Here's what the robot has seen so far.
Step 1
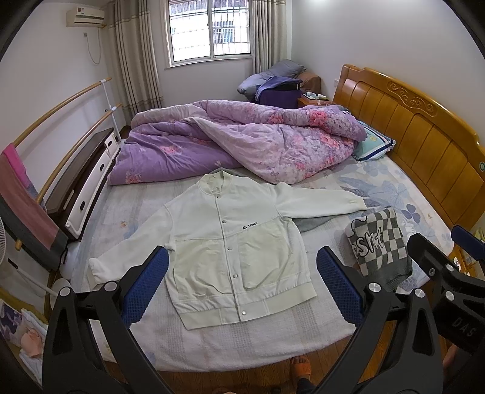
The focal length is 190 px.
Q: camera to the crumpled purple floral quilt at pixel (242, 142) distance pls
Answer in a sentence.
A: The crumpled purple floral quilt at pixel (242, 142) is at a depth of 37.1 in.
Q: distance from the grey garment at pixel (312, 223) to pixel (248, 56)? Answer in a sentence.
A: Between the grey garment at pixel (312, 223) and pixel (248, 56), the distance is 127.8 in.
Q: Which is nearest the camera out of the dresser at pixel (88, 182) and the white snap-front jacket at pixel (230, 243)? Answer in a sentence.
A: For the dresser at pixel (88, 182) versus the white snap-front jacket at pixel (230, 243), closer to the camera is the white snap-front jacket.
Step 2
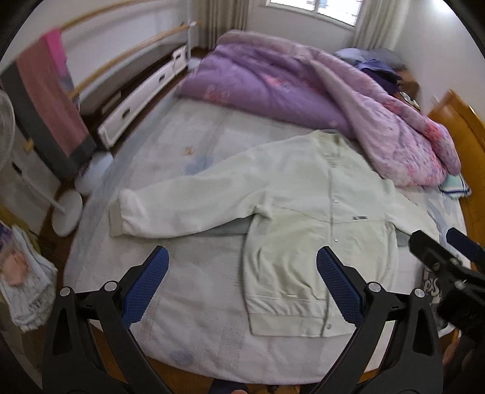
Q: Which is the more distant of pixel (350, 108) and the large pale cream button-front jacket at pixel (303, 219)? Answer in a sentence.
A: Between pixel (350, 108) and the large pale cream button-front jacket at pixel (303, 219), the greater distance from the camera belongs to pixel (350, 108).
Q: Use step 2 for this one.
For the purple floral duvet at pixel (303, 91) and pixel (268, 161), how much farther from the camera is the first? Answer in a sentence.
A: Seen from the camera, the purple floral duvet at pixel (303, 91) lies further off than pixel (268, 161) by about 5.2 in.
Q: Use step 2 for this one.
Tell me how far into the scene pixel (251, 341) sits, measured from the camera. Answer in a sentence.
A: In camera coordinates, pixel (251, 341) has a depth of 14.5 in.
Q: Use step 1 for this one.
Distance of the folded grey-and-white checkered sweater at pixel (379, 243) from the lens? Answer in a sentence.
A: From the lens, the folded grey-and-white checkered sweater at pixel (379, 243) is about 23.0 in away.
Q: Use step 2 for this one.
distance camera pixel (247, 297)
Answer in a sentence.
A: The z-distance from the camera to pixel (247, 297) is 16.1 in.
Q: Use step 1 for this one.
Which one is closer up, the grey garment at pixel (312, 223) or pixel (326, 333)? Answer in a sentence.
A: Of the grey garment at pixel (312, 223) and pixel (326, 333), the camera is closer to pixel (326, 333).
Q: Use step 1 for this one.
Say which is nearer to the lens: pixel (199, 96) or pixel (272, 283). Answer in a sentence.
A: Of pixel (199, 96) and pixel (272, 283), the camera is closer to pixel (272, 283).
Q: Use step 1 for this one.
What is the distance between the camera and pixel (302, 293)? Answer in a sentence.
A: The camera sees pixel (302, 293) at a depth of 22.5 in.
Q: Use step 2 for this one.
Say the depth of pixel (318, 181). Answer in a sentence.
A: Relative to the camera, pixel (318, 181) sits at a depth of 22.8 in.
